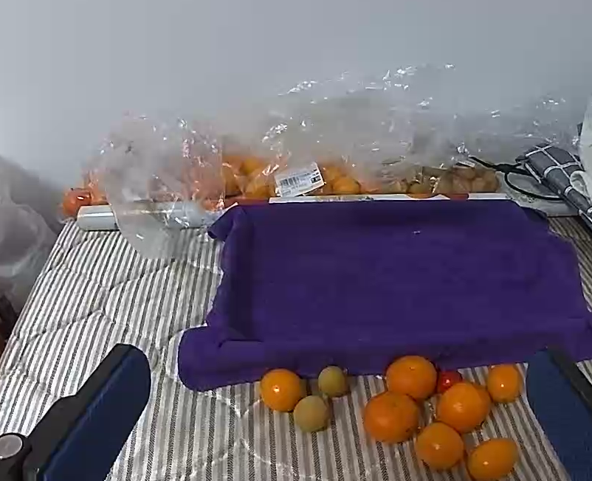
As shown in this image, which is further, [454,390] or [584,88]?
[584,88]

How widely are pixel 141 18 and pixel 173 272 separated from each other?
0.34 m

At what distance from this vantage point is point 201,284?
1.533ft

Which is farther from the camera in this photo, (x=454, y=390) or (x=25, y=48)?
(x=25, y=48)

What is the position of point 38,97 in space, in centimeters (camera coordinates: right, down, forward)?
(-39.1, -20.7, 57.9)

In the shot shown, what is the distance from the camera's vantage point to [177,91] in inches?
23.40

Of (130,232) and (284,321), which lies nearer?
(284,321)

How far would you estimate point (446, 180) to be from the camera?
57.1cm

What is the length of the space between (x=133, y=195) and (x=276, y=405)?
0.32 meters

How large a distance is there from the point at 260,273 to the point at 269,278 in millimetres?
12

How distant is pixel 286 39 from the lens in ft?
1.85

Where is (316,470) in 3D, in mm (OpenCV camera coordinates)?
(11, 166, 299)

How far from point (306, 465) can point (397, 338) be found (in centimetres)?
12.3

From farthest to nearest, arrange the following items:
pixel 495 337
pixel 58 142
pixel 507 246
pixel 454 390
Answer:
pixel 58 142, pixel 507 246, pixel 495 337, pixel 454 390

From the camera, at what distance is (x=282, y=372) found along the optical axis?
0.34m

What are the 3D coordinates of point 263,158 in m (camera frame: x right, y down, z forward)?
(-0.043, -0.103, 0.574)

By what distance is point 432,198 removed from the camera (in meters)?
0.51

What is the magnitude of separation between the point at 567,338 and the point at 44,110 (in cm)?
72.4

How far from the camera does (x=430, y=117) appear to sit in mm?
561

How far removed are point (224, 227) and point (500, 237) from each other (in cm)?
31.3

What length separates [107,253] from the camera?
1.671 feet

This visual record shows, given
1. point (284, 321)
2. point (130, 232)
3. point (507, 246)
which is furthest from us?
point (130, 232)

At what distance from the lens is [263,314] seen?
0.42 meters
